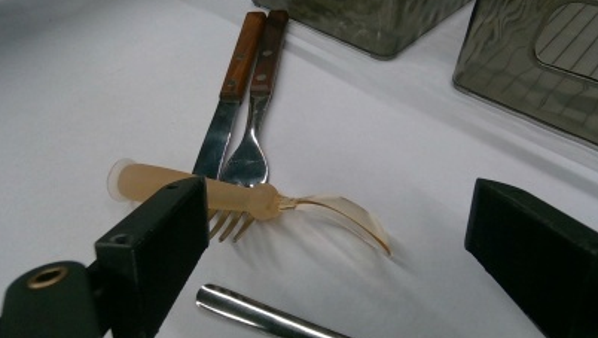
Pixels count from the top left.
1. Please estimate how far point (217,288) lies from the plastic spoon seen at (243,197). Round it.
0.04 m.
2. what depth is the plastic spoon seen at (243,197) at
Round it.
0.13 m.
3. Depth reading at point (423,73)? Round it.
0.20 m.
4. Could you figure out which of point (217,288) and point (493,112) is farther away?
Point (493,112).
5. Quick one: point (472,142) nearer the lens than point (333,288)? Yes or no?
No.
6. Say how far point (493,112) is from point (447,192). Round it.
0.07 m.
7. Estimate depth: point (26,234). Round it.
0.15 m.
